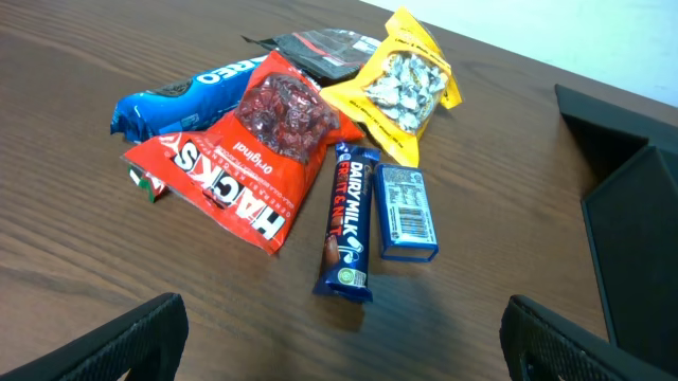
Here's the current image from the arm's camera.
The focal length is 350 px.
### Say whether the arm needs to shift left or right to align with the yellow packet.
right

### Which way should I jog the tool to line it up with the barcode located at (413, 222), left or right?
right

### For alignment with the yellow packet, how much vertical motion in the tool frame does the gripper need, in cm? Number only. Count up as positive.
1

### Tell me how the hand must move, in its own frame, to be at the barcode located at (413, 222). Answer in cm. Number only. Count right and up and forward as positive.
(5, -6, 14)

